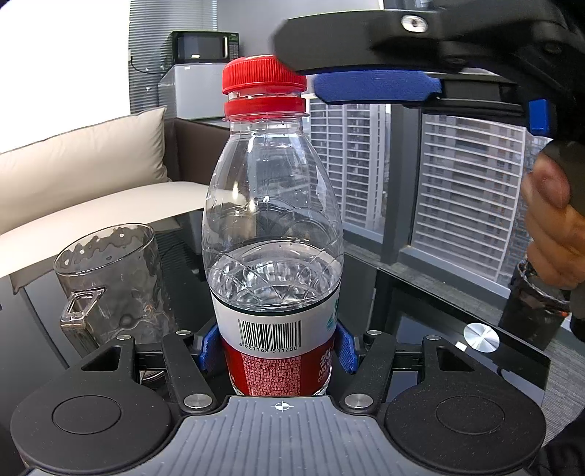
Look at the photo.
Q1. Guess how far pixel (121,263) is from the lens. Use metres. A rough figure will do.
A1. 0.15

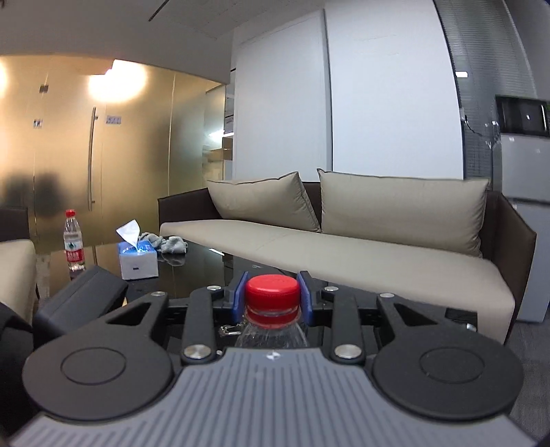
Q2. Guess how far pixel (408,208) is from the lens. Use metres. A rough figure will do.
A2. 1.12

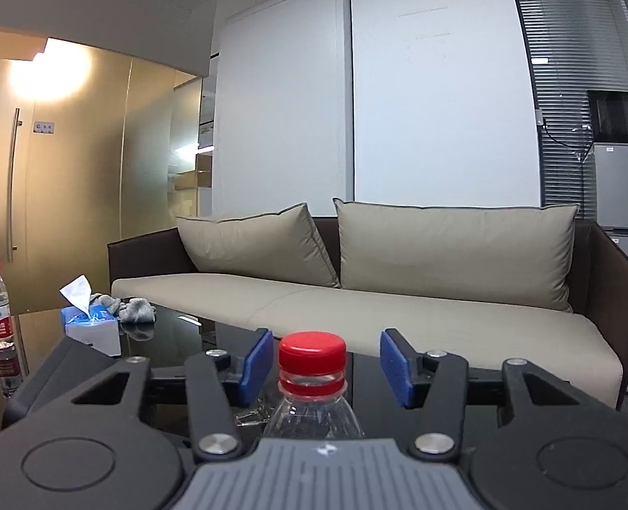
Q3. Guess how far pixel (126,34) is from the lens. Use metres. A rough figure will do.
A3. 2.74

